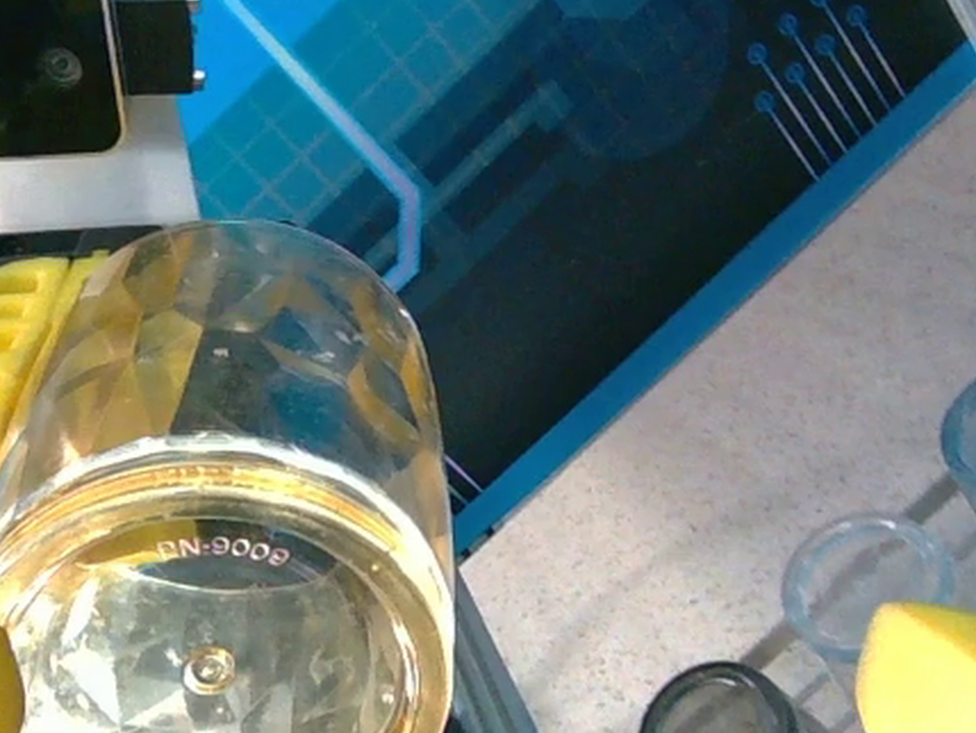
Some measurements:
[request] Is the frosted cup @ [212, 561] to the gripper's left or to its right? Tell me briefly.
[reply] Going by the photo, left.
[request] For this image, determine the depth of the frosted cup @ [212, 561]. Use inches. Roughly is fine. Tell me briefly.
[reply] Around 4in.
